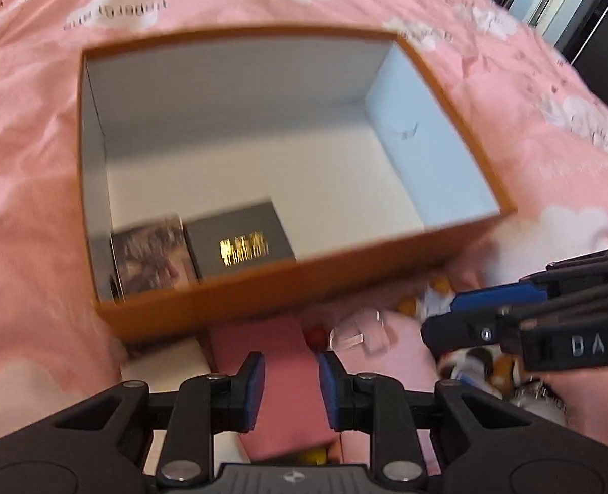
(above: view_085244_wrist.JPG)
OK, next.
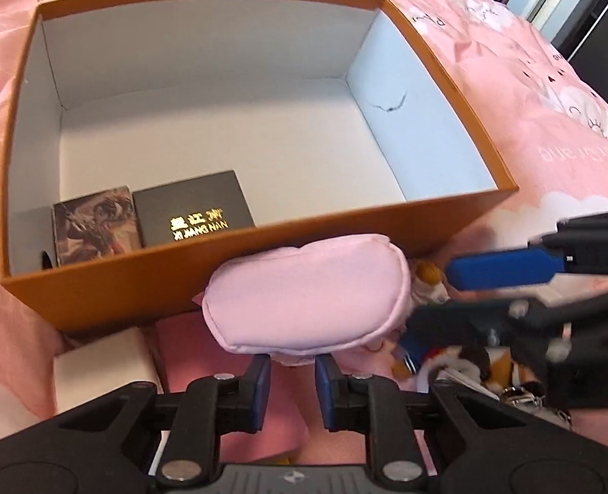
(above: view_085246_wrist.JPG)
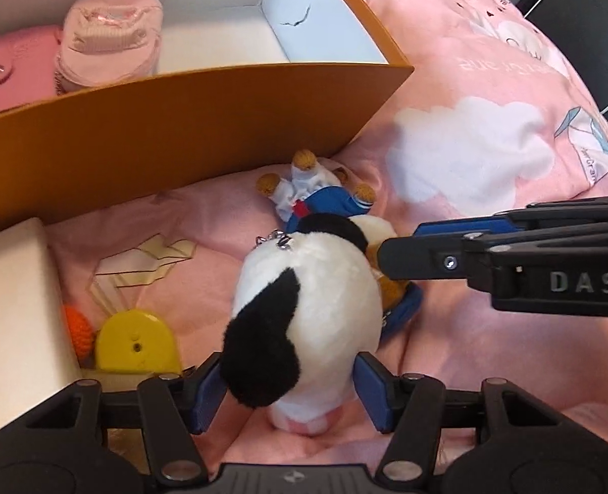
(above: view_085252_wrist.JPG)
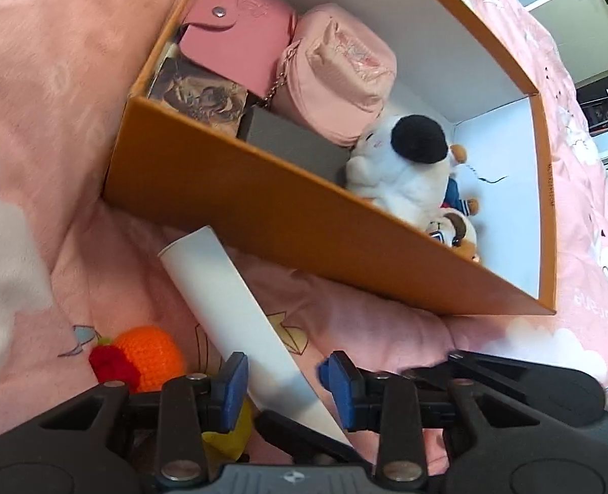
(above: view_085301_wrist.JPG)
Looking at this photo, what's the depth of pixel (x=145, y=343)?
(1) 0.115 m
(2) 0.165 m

2

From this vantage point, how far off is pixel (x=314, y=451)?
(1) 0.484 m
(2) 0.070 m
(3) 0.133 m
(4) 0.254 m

3

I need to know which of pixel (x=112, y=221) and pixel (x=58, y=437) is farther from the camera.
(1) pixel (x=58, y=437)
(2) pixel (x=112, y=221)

2

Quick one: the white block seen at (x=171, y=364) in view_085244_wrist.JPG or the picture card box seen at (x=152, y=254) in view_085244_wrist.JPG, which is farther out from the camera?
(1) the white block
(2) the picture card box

2

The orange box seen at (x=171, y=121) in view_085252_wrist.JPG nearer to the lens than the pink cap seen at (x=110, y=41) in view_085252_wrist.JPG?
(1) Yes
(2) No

1

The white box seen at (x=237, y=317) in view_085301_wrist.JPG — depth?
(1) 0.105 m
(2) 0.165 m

2

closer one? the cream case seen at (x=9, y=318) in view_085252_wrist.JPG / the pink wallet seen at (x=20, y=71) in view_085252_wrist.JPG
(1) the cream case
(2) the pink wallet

1

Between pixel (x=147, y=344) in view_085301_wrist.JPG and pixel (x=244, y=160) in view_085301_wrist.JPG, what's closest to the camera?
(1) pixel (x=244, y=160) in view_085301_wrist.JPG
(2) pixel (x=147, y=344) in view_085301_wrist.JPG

1

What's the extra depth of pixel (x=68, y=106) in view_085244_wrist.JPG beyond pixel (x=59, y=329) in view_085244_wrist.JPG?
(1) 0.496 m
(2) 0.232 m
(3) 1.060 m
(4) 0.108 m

4

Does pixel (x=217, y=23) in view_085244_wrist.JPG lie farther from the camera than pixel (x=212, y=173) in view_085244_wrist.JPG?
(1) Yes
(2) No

1

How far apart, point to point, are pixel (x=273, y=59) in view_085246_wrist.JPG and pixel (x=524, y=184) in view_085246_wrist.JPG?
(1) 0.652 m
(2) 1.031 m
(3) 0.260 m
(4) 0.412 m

3

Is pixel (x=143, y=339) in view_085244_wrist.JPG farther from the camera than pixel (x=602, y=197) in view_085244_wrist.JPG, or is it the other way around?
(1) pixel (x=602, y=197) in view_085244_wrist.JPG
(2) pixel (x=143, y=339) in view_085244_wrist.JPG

1

